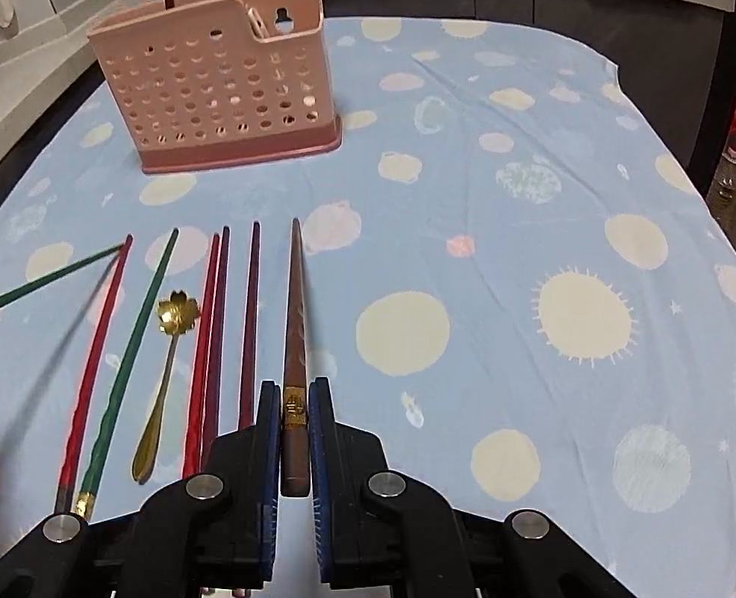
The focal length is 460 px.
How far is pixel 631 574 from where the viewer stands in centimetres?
15.7

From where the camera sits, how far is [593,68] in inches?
17.99

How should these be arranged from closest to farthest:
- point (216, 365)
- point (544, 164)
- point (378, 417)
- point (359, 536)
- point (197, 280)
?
point (359, 536), point (378, 417), point (216, 365), point (197, 280), point (544, 164)

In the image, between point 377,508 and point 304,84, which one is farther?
point 304,84

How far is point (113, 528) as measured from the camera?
0.06m

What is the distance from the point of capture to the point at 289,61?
30.6 cm

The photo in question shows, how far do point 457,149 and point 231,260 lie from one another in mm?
196

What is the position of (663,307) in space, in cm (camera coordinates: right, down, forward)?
(18.6, 0.7, 24.6)

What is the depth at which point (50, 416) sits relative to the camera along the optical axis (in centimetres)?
22.5

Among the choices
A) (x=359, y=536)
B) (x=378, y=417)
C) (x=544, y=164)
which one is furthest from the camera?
(x=544, y=164)

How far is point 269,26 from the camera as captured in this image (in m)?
0.33

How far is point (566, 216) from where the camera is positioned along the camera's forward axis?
0.30 m

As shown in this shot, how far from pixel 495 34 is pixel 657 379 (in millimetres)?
469

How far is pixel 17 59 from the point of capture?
2.168 feet

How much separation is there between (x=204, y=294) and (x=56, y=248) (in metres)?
0.17

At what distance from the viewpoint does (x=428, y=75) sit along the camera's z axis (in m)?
0.45

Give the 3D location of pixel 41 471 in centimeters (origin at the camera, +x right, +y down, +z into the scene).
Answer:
(-18.1, 10.2, 20.2)

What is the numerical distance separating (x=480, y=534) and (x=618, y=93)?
0.50 metres

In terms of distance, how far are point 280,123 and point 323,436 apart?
0.31 meters

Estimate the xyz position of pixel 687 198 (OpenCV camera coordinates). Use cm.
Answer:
(26.7, -7.7, 30.7)

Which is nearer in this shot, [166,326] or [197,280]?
[166,326]

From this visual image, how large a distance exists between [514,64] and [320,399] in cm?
48.4
